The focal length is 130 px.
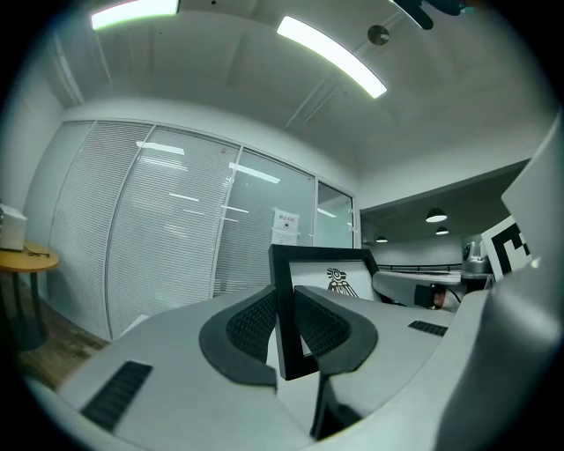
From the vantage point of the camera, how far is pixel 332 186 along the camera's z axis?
2092mm

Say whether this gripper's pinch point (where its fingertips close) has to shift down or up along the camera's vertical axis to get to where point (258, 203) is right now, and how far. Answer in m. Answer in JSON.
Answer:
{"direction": "up", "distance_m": 0.270}

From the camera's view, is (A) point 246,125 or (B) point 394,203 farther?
(B) point 394,203

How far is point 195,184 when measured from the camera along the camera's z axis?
115.5 centimetres

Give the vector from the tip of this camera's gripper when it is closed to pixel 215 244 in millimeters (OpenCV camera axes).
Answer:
(-650, 146, 1063)

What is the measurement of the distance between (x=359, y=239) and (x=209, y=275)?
7.735ft

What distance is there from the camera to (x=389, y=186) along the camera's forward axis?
1.903 meters

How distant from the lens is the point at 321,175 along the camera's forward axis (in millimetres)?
2004

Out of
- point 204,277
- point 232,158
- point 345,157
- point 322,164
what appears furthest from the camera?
point 345,157

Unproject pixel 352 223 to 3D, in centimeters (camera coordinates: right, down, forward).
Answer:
(128.1, -0.3, 228.5)

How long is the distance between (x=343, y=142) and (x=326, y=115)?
0.767 meters

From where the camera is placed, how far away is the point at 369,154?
7.647ft

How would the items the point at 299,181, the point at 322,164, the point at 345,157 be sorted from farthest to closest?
1. the point at 345,157
2. the point at 322,164
3. the point at 299,181

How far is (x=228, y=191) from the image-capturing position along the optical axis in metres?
1.302

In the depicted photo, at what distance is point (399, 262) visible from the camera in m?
5.047

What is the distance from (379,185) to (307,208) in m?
1.547

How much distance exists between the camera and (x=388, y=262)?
18.080 ft

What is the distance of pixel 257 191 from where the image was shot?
146.1 cm

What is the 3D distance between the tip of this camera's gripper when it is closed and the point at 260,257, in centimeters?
131.8

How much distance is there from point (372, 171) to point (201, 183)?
9.430 feet

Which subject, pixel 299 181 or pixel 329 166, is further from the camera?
pixel 329 166

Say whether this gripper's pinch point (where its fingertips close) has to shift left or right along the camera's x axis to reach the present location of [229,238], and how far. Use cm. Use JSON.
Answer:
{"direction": "left", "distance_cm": 53.5}

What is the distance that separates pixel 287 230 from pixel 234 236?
2.006 feet

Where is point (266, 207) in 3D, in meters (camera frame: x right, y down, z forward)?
(-0.189, -0.182, 1.486)

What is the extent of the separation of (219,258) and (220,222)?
349 millimetres

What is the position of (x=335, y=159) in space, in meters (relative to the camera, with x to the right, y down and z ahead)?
(0.975, -1.196, 2.266)
